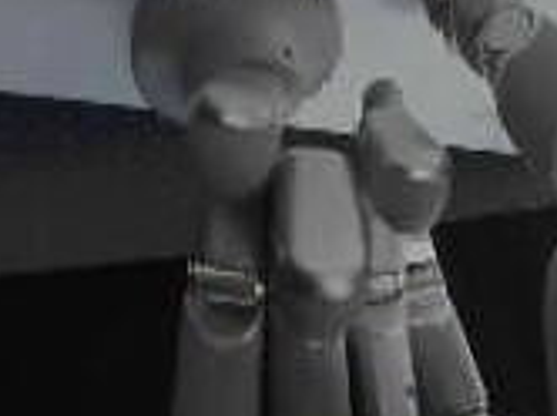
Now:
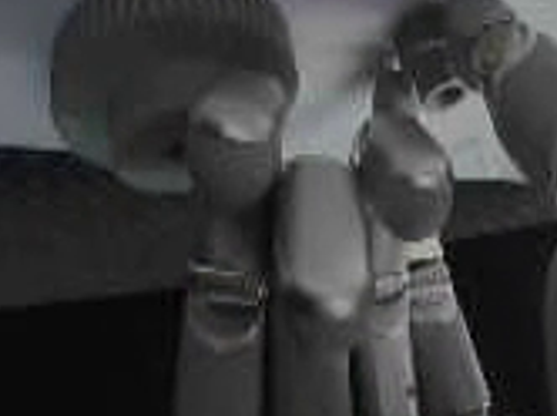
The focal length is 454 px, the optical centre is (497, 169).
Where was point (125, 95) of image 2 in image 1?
[196, 51]
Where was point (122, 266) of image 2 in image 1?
[162, 232]
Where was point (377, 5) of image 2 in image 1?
out of view
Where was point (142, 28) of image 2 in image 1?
out of view
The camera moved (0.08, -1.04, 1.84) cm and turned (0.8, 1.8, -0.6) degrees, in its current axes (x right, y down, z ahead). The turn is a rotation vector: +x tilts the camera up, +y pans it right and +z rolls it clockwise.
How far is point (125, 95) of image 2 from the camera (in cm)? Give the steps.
Same point in image 1: (196, 51)
Lens distortion: too large to triangulate
Depth ≈ 7.5 cm
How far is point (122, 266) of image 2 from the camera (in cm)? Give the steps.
Same point in image 1: (162, 232)
Lens distortion: too large to triangulate
Depth ≈ 17.5 cm
